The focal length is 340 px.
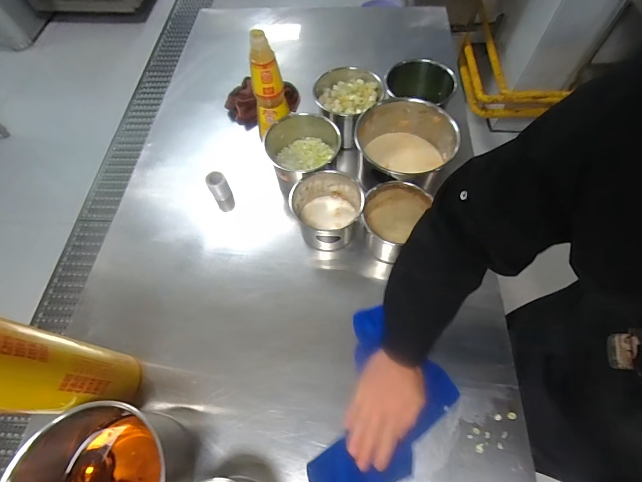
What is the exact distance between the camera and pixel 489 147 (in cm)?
178.4

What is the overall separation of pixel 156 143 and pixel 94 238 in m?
1.091

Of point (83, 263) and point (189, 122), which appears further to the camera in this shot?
point (83, 263)

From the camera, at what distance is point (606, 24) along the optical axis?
4.175 ft

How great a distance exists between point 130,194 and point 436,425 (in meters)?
0.790

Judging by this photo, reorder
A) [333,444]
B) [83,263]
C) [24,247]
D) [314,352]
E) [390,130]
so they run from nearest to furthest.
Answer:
1. [333,444]
2. [314,352]
3. [390,130]
4. [83,263]
5. [24,247]

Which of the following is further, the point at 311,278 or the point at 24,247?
the point at 24,247

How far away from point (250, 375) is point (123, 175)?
1666 millimetres

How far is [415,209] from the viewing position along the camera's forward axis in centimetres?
63.9

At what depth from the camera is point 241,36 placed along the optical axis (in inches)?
42.17

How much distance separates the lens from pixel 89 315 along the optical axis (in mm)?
669

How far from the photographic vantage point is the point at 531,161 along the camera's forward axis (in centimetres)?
34.5

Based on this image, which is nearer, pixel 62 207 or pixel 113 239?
pixel 113 239

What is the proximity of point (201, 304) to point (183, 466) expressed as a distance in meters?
0.252

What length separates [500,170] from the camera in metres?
0.360

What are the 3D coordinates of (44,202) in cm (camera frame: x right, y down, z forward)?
(-171.9, -24.3, 211.6)

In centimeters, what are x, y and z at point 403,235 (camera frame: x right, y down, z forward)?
(16.0, -1.1, 64.8)

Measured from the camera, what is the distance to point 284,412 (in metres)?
0.544

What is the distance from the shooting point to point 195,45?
1024 mm

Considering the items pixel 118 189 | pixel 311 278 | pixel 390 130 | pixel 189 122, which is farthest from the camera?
pixel 118 189

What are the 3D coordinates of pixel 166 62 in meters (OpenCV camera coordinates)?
(-1.058, -1.220, 2.316)

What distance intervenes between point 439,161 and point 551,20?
1159 mm

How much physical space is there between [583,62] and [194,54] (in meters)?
1.559
